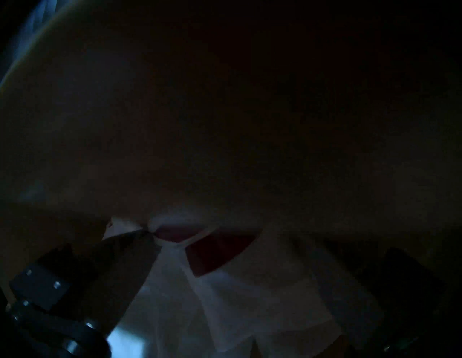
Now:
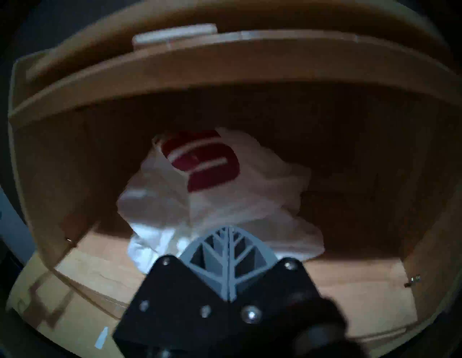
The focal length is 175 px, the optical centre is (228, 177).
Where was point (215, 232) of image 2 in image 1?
moved
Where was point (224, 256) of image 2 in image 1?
moved
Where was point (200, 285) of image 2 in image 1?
on the gripper
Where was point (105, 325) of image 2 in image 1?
out of view
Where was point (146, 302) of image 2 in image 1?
on the gripper
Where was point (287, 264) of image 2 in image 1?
on the gripper
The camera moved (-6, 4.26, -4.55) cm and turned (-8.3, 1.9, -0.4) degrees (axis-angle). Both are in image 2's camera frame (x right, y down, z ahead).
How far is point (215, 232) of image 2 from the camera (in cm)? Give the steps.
Match in image 1: it moved, so can't triangulate
Depth by eye: about 10.1 cm
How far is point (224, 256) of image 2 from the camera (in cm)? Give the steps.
Match in image 1: it moved, so can't triangulate
Depth by eye: about 8.5 cm
